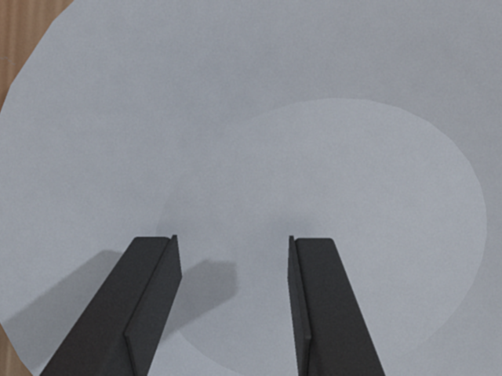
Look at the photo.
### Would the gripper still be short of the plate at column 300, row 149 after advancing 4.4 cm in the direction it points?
No

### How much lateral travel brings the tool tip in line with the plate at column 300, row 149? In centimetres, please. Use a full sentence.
Laterally, the plate at column 300, row 149 lies away from the gripper tips by 2.4 cm to the right.

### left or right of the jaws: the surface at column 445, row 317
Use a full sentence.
Relative to the end effector, the surface at column 445, row 317 falls on the right.

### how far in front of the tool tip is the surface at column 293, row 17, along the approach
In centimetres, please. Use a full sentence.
The forward distance from the fingertips along the gripper's axis to the surface at column 293, row 17 is 1.2 cm.

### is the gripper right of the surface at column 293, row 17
No

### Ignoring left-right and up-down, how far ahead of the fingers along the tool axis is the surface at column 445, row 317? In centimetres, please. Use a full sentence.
Measured along the approach axis, the fingertips are short of the surface at column 445, row 317 by 2.4 cm.

